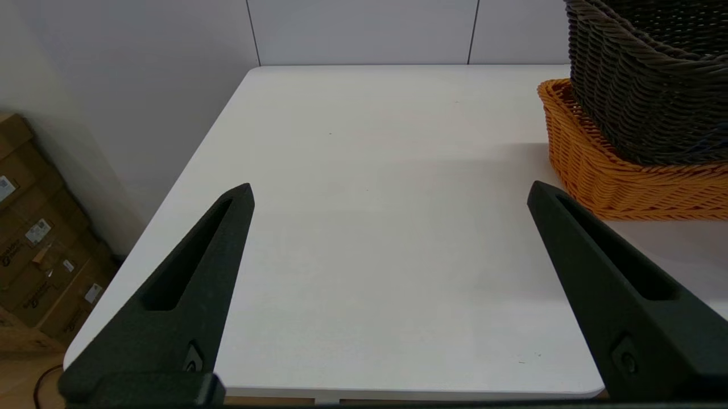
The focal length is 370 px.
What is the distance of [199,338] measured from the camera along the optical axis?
7.8cm

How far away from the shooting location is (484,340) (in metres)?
0.291

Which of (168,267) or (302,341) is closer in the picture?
(168,267)

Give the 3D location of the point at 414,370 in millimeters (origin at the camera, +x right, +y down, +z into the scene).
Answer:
(33, 121, 274)

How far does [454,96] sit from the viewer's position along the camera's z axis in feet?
1.962

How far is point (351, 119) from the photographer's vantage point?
54.1cm

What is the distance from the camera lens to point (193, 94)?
2.344 feet

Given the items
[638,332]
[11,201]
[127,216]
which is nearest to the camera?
[638,332]

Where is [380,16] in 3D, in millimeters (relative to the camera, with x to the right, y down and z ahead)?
(18, -331, 625)

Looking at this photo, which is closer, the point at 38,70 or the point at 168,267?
the point at 168,267

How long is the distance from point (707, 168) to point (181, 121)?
2.719 feet

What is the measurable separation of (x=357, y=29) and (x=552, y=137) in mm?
391

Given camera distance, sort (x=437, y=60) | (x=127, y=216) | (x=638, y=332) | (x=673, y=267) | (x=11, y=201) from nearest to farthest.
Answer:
(x=638, y=332), (x=673, y=267), (x=437, y=60), (x=11, y=201), (x=127, y=216)

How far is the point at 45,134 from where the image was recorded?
790mm

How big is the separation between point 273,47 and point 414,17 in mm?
255

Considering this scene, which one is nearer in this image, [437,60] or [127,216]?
[437,60]

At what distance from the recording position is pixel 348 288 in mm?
328

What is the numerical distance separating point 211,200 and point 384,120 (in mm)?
268

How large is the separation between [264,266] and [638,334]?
0.313 m

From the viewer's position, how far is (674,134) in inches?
11.82

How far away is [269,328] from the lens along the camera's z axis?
29.9cm

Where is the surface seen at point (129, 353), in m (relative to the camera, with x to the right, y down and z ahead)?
(-0.042, 0.025, 0.064)

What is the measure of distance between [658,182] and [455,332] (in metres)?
0.226
